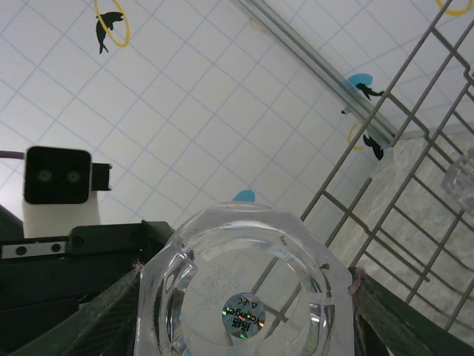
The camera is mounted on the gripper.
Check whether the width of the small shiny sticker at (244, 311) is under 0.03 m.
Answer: yes
